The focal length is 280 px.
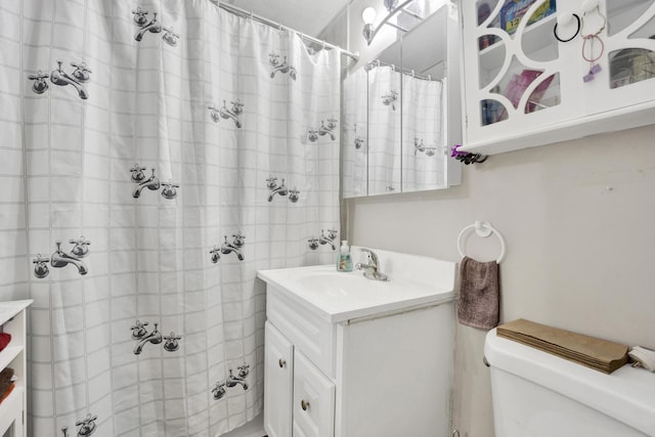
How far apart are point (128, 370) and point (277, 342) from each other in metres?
0.58

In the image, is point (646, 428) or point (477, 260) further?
point (477, 260)

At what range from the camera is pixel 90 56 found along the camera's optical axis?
99 cm

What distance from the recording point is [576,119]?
627 mm

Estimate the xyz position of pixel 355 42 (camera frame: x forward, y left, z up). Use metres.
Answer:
(1.56, -0.16, 0.98)

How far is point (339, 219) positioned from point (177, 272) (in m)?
0.83

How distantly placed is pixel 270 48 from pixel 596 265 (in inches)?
59.3

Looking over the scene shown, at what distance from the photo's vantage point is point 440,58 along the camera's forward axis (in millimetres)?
1050

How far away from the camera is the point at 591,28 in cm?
60

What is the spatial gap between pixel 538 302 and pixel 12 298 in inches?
63.4

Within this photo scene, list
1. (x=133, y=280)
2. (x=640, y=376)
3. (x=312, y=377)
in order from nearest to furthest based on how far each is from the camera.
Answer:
(x=640, y=376), (x=312, y=377), (x=133, y=280)

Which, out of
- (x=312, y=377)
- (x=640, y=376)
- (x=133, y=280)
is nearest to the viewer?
(x=640, y=376)

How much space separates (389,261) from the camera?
125 cm

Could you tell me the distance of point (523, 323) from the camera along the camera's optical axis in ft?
2.57

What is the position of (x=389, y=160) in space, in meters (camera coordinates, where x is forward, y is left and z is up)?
(1.32, -0.29, 0.28)

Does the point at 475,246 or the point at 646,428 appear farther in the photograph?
the point at 475,246

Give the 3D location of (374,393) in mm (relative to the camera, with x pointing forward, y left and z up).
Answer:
(836, -139, -521)

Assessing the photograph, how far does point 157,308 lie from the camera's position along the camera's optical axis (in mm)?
1135

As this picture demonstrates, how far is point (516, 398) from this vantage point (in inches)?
25.7

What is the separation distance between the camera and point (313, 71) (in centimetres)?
149

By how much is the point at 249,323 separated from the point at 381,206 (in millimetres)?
851

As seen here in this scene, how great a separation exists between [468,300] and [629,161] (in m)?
0.55
